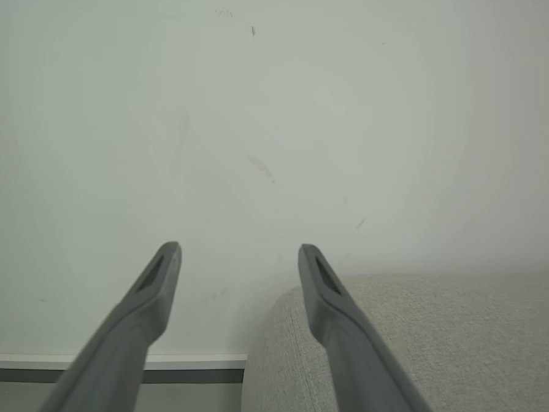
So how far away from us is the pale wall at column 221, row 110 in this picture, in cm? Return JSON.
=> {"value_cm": 38.4}
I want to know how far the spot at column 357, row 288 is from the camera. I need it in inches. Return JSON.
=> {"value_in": 12.8}
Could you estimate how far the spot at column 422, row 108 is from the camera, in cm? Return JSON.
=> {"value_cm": 42.2}
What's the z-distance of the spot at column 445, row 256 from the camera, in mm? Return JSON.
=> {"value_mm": 522}
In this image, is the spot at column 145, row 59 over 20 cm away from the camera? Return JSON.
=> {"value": true}
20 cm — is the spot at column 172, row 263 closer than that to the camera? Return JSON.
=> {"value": true}
